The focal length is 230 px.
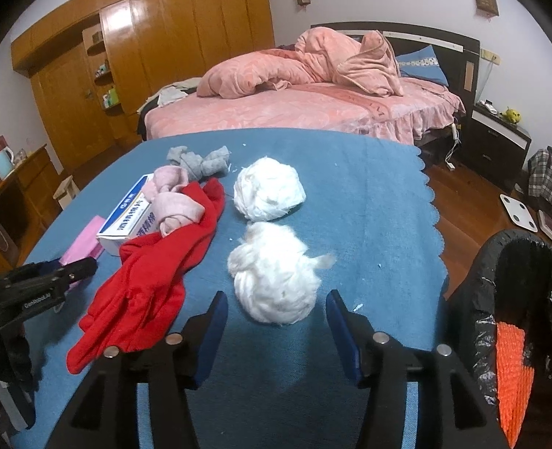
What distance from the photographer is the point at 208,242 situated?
17.4 centimetres

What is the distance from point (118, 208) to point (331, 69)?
1107 millimetres

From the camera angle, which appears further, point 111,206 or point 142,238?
point 111,206

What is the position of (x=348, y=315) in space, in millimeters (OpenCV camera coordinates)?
(31, 39, 88)

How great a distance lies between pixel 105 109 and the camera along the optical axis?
205.8 cm

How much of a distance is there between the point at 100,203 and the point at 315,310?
34.9cm

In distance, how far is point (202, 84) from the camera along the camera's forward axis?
38.64 inches

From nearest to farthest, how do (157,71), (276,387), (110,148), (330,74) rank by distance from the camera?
(276,387)
(330,74)
(157,71)
(110,148)

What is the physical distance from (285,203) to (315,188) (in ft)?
0.189

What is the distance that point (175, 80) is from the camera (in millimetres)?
2270

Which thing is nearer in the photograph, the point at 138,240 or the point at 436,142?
the point at 138,240

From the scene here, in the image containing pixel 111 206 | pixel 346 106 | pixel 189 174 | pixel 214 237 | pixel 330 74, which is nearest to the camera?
pixel 214 237

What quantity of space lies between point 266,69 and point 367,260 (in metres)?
0.953

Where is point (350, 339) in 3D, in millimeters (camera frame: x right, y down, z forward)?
(29, 43, 74)

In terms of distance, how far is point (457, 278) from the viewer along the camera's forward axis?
0.624 m

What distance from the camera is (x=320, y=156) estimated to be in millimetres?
270

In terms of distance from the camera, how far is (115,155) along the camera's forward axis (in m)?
2.218

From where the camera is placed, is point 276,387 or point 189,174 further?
point 189,174

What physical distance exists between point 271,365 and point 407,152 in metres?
0.313

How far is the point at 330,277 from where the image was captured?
0.146 metres

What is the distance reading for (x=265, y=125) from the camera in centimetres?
53.6

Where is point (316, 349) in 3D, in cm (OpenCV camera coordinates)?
(2.3, 7.0, 11.2)

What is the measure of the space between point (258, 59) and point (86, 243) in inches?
38.23
